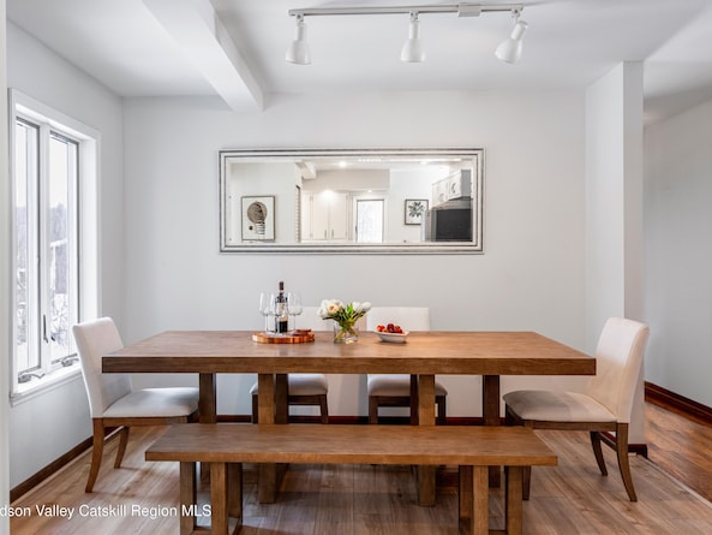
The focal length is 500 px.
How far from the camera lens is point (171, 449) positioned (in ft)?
6.94

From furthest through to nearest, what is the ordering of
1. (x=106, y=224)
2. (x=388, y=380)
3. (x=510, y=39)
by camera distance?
(x=106, y=224) > (x=388, y=380) > (x=510, y=39)

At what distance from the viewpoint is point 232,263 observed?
3882 millimetres

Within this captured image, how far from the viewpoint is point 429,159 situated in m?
3.80

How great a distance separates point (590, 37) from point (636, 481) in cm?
253

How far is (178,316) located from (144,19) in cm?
210

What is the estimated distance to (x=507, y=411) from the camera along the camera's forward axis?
2.87 meters

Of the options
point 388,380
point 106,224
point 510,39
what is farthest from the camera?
point 106,224

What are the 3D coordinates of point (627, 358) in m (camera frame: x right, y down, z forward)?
(1.38, 0.46, 2.55)

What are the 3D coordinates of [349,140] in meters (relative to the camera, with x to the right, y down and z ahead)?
(-0.05, -0.97, 3.83)

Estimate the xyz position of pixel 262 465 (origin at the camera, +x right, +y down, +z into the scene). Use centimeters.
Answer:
(-47, 100, 254)

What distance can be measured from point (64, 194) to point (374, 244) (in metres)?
2.15

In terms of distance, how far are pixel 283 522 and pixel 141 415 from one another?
94 cm

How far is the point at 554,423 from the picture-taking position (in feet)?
8.31

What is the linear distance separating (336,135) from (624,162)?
2.01 meters

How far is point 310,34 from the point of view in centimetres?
283

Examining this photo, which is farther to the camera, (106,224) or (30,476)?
(106,224)

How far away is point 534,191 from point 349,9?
2.02m

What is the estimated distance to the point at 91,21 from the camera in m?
2.66

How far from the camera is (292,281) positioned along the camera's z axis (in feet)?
12.7

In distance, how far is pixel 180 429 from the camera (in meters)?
2.36

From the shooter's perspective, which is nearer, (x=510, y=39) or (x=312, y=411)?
(x=510, y=39)

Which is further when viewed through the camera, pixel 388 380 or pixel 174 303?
pixel 174 303
